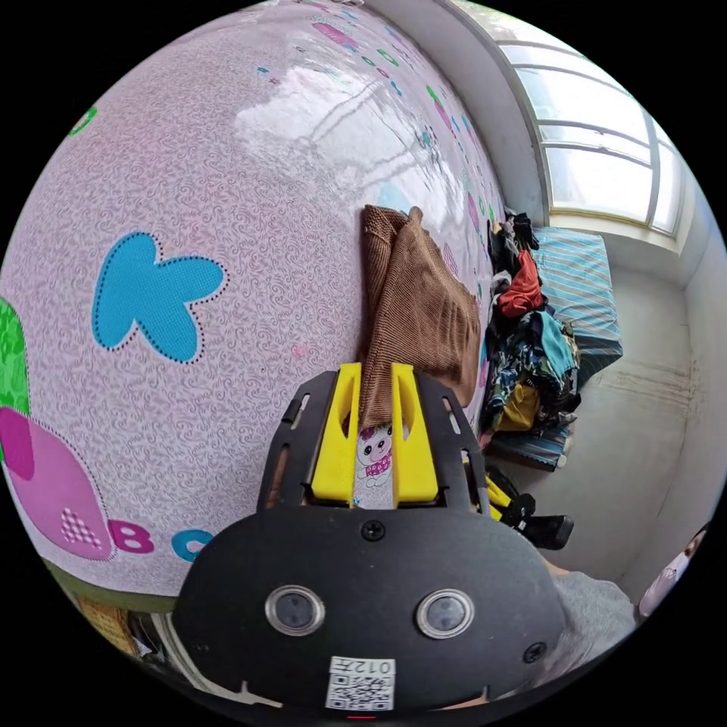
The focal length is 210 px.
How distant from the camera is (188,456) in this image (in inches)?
4.59

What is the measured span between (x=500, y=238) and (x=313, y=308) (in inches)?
44.05

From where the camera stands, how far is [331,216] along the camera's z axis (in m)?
0.181

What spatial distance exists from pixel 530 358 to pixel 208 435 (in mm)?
1275

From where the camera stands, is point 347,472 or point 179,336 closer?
point 347,472

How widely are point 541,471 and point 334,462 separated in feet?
7.238

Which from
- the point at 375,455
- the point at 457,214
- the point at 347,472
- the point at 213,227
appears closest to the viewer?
the point at 347,472

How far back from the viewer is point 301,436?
0.259ft

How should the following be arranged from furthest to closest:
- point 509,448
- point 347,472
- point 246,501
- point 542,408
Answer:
point 509,448, point 542,408, point 246,501, point 347,472

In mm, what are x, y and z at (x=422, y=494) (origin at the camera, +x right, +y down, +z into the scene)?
(19, 41, 61)

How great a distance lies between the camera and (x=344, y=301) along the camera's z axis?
21.5 cm

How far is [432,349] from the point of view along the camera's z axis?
328 mm

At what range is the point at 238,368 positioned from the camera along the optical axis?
0.473 ft

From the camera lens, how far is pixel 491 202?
0.861 m

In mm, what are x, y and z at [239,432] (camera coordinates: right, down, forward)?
(-101, 51, 149)

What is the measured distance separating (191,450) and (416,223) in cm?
36.0

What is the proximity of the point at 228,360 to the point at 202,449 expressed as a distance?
2.80 inches

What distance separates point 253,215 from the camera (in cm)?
12.7

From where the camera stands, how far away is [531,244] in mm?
1177

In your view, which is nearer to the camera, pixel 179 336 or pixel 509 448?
pixel 179 336

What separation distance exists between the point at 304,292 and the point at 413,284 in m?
0.147

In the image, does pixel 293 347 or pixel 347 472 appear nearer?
pixel 347 472

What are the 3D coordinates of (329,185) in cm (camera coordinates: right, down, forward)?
(-3.7, -19.0, 17.0)
